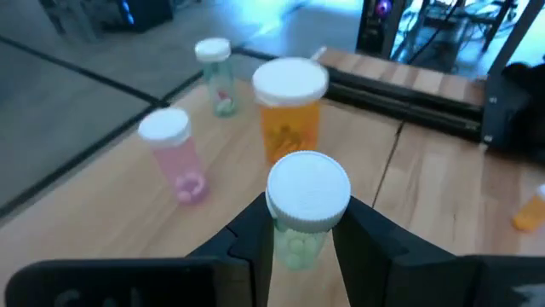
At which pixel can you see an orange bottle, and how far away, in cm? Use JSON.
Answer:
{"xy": [289, 111], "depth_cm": 16.6}

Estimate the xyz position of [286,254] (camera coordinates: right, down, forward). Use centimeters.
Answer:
(0.5, 4.0, 11.1)

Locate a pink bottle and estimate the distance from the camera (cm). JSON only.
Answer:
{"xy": [177, 160], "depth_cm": 15.7}

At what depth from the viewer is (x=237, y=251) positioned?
0.201 ft

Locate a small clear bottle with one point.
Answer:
(215, 76)

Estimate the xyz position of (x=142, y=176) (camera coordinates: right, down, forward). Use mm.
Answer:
(-98, 16, 203)

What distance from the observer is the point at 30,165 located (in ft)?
5.258

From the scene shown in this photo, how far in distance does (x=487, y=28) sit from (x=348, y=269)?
308.6cm

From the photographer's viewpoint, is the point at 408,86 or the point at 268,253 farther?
the point at 408,86

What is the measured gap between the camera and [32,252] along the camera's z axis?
166 millimetres

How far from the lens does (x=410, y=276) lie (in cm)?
5.2

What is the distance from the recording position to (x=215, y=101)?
24.3 centimetres

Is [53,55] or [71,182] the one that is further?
[53,55]

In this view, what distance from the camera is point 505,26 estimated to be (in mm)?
2330

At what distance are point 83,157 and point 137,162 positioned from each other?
175.8 cm

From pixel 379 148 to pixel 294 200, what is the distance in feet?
1.207

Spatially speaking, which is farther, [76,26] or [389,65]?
[76,26]

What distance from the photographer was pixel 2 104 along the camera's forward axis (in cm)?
206.4

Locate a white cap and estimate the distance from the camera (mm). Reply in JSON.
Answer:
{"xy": [308, 191], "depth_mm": 87}

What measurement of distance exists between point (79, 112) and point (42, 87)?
0.615 meters

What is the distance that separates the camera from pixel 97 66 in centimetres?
239.6

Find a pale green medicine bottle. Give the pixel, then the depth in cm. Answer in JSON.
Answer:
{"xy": [300, 243], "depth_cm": 9.8}
